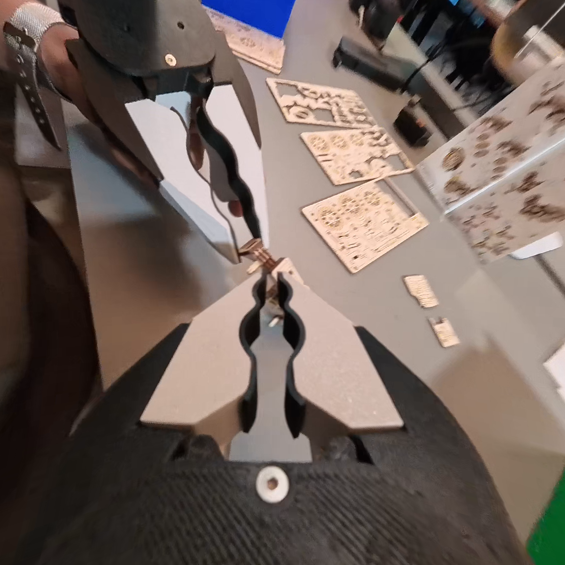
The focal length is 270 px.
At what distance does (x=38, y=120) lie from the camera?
20.3 centimetres

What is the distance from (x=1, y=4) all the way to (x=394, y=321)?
0.374 metres

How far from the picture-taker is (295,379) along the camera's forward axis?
7.4 cm

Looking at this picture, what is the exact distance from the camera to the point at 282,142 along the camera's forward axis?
1.154 feet

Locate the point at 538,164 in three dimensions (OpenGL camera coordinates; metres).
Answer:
(0.300, 0.137, -0.338)

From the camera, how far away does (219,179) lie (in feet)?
0.665

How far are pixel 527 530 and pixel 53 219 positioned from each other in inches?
19.29

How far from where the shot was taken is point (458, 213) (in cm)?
39.4

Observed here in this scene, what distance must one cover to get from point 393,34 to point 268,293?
859 mm

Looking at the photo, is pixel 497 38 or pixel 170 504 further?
pixel 497 38

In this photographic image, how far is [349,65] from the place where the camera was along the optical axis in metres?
0.521

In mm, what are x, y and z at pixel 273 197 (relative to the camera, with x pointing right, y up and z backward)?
(-11, 90, -300)

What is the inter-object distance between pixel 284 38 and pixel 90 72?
0.479 metres

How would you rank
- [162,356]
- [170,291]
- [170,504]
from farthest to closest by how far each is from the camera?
[170,291] → [162,356] → [170,504]

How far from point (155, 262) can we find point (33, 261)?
0.257 ft

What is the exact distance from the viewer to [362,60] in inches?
20.14

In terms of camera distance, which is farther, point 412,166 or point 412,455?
point 412,166

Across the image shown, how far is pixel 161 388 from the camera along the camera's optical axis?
0.069m

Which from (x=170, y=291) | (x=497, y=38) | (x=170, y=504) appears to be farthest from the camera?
(x=497, y=38)

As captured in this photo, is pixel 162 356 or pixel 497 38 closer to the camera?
pixel 162 356

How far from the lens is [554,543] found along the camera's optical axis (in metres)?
0.199

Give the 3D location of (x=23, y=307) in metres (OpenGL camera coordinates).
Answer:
(-0.147, -0.015, -0.148)

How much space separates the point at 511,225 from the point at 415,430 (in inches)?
15.74
